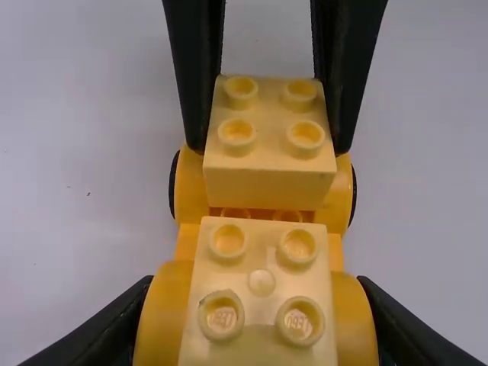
What depth does the camera see the pale yellow block at (x=261, y=284) at?
6.5 centimeters
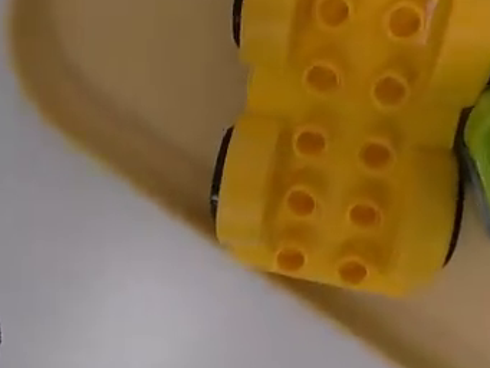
What depth does the camera see the yellow chassis at (x=355, y=101) at?
13.5 centimeters
